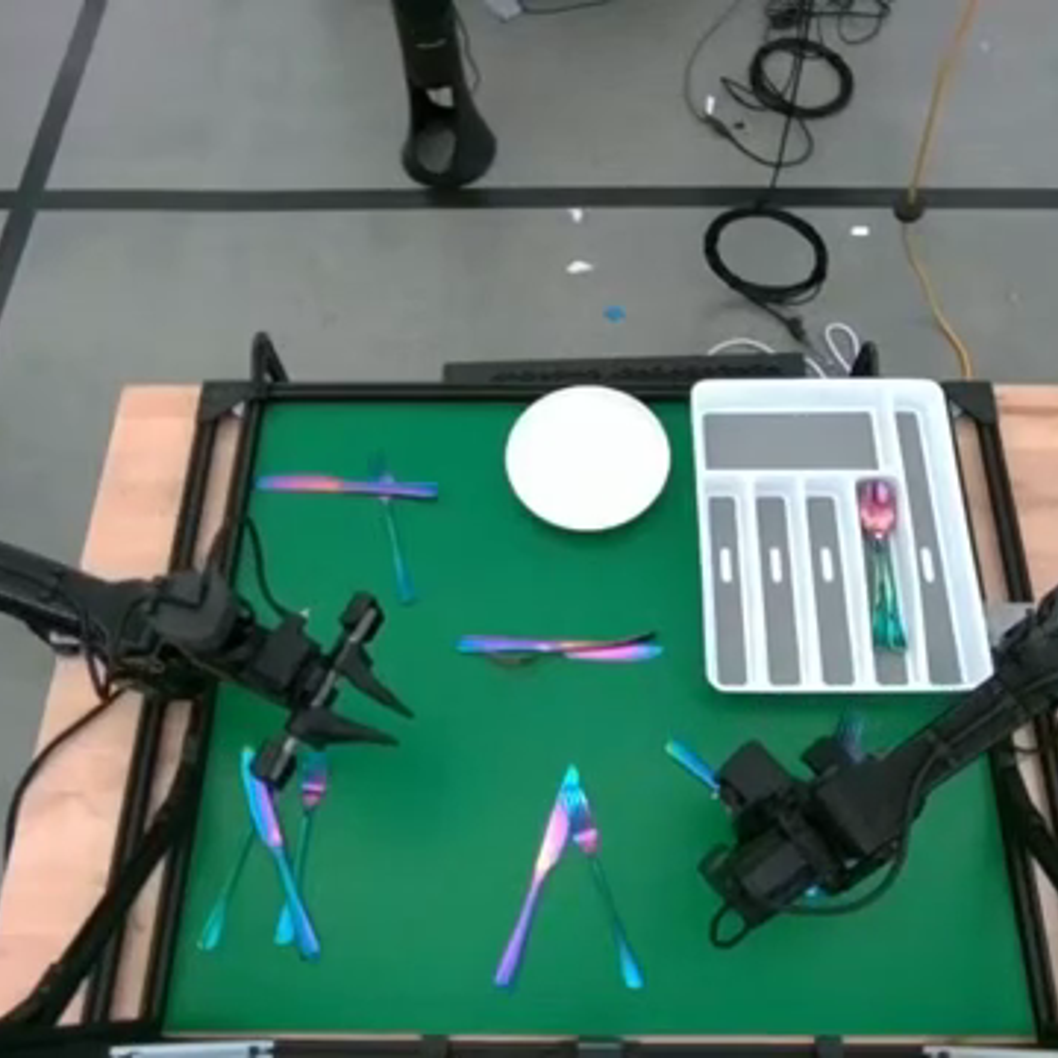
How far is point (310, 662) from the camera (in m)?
0.803
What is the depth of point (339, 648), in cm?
82.2
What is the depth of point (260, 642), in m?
0.812
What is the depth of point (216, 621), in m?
0.753
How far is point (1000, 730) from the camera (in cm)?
65.9
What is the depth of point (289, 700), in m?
0.794
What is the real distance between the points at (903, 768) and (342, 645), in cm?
47.5
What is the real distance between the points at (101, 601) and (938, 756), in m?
0.697
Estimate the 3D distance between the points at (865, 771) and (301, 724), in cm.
45.8
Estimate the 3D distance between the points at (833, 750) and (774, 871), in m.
0.193
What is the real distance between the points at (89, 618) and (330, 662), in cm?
20.8
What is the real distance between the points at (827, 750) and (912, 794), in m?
0.211
